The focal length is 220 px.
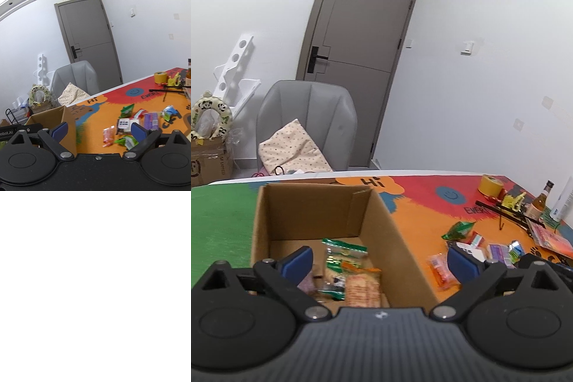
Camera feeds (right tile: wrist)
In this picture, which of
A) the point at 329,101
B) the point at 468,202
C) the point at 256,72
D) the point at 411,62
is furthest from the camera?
the point at 411,62

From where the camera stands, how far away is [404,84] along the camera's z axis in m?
1.727

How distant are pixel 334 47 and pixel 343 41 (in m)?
0.095

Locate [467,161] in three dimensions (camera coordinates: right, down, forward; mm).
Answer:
(502, -176, 1215)

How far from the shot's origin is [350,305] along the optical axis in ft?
0.684

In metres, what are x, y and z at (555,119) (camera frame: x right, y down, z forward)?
(0.779, -0.328, 0.717)

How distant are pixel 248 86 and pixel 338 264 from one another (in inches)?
63.52

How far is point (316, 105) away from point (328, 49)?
0.939 meters

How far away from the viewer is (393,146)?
1916 millimetres

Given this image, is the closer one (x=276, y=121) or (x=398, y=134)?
(x=276, y=121)

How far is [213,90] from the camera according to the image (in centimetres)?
117.9

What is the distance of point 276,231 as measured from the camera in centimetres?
28.8

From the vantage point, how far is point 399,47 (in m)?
1.722

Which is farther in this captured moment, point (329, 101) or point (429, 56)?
point (429, 56)

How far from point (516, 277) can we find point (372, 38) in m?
2.041

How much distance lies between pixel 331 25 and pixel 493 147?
1531 mm

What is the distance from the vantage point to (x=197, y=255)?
0.735 ft

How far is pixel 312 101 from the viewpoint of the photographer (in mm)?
945

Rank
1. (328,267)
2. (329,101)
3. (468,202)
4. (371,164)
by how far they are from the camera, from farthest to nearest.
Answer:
(371,164)
(329,101)
(468,202)
(328,267)

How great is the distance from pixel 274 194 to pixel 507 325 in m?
0.279

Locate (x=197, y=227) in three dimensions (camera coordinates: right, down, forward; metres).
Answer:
(-0.308, 0.058, 0.264)

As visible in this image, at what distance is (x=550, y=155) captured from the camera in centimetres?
75.9

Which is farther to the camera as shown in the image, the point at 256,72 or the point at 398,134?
the point at 398,134
